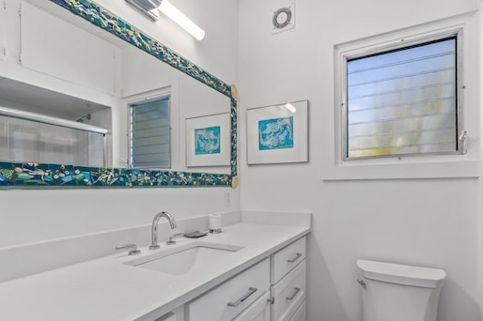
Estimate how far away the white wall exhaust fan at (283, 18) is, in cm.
191.8
